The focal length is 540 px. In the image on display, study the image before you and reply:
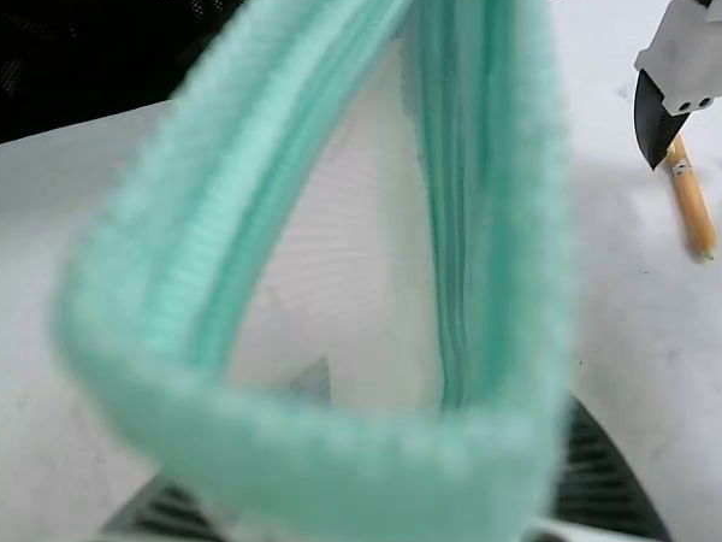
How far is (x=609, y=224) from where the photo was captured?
1.093ft

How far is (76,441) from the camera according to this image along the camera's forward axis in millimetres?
253

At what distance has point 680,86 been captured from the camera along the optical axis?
271 millimetres

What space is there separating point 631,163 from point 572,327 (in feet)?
0.504

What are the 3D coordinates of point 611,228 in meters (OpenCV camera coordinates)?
(0.152, -0.026, 0.331)

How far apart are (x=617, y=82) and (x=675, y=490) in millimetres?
321

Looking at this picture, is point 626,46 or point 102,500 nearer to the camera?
point 102,500

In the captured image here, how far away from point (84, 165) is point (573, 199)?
330 mm

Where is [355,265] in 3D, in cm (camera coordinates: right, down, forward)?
(-0.3, -0.3, 28.3)

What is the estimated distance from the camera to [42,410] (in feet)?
0.863

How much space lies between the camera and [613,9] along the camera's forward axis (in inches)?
20.05

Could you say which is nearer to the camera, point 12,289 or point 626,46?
point 12,289

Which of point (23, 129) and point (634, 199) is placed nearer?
point (634, 199)

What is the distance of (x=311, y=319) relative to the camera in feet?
0.870

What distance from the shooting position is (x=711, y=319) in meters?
0.287

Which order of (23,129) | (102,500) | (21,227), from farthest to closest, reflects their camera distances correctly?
(23,129), (21,227), (102,500)

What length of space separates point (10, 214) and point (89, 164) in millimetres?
61

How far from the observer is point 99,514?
0.763ft

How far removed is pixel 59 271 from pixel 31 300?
0.074ft

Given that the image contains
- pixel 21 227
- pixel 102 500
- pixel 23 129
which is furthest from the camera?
pixel 23 129

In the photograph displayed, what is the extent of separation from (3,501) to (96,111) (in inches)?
15.79

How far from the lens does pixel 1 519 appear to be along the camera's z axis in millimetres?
231

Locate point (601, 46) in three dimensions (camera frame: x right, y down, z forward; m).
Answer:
(0.205, -0.192, 0.467)
